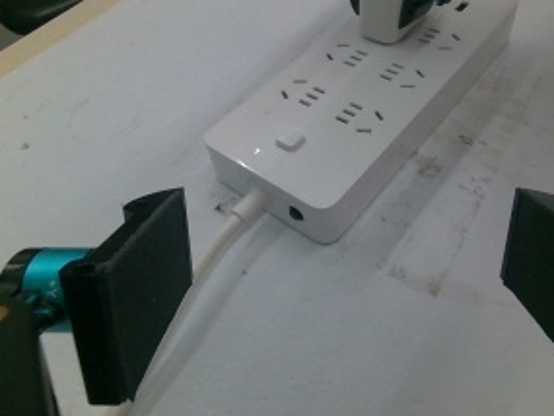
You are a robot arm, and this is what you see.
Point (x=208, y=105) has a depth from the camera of 11.5in.
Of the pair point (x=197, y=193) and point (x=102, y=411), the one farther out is point (x=197, y=193).
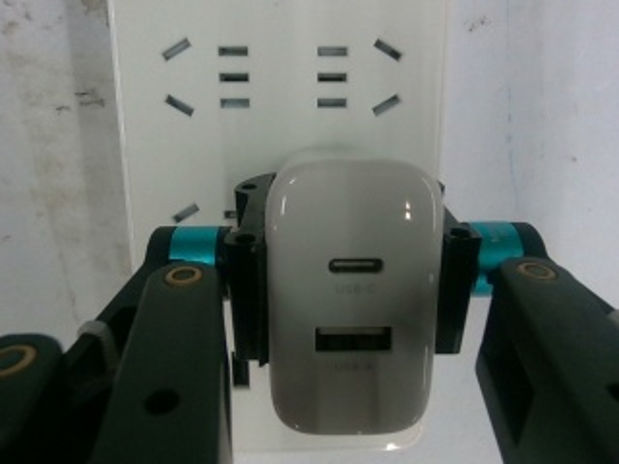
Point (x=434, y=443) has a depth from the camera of 6.6in.
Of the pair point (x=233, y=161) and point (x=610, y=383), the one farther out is point (x=233, y=161).
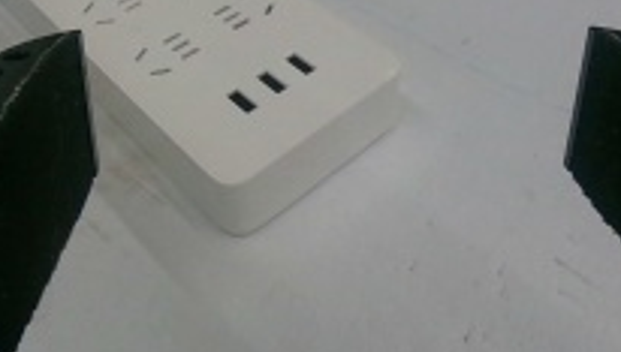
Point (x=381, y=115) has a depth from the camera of 9.7in.
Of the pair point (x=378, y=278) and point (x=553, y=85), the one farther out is point (x=553, y=85).
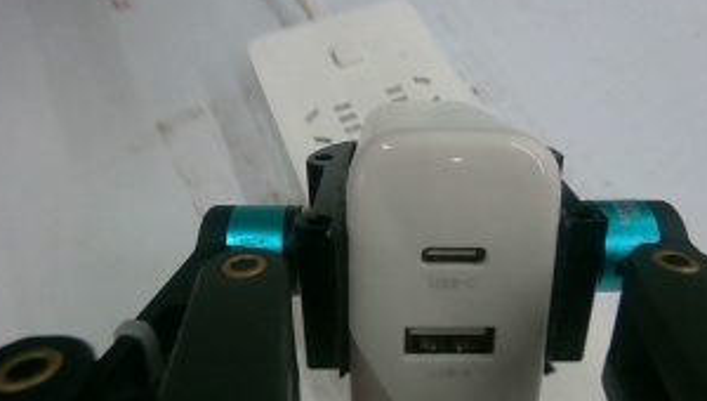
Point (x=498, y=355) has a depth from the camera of 3.4in.
